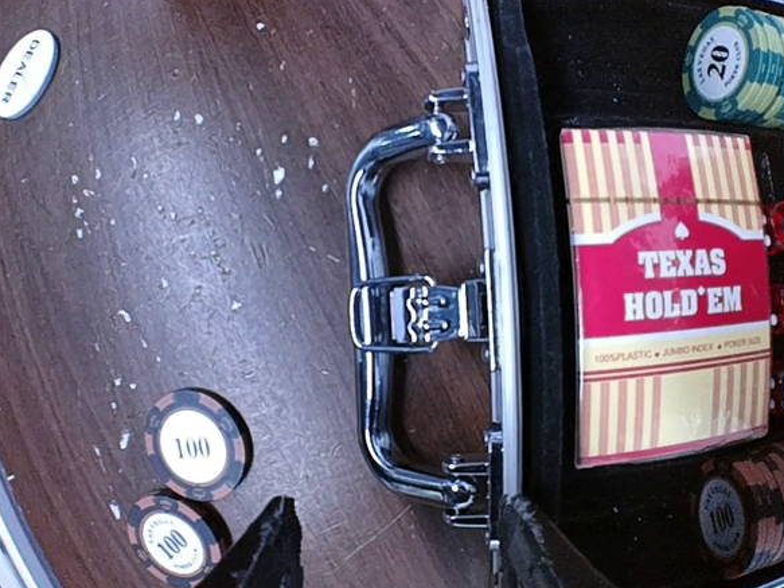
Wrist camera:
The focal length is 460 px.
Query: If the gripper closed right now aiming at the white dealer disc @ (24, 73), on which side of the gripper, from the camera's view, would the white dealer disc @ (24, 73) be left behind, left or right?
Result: left
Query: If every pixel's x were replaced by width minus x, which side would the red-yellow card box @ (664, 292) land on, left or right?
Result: left
